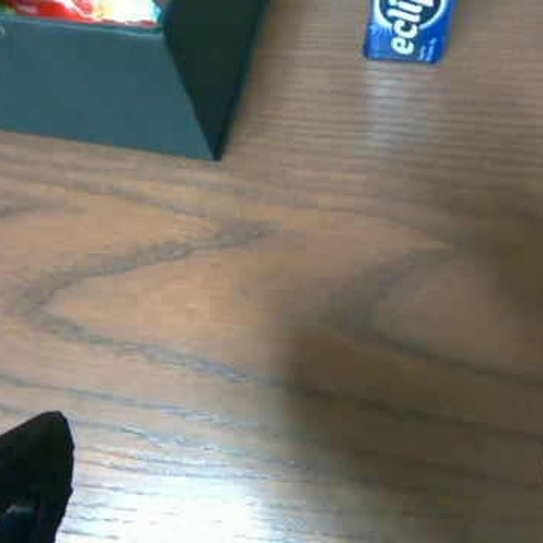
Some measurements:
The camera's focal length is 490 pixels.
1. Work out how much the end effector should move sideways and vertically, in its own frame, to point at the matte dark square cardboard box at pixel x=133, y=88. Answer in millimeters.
Left: 66 mm, then up: 57 mm.
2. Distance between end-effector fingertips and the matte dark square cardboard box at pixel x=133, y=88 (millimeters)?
155 mm.
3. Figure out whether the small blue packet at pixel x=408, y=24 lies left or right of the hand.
Right.
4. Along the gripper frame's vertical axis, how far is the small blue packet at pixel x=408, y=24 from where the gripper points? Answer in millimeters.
Up: 81 mm.
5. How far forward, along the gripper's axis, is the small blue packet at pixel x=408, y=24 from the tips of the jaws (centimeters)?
18.0 cm.
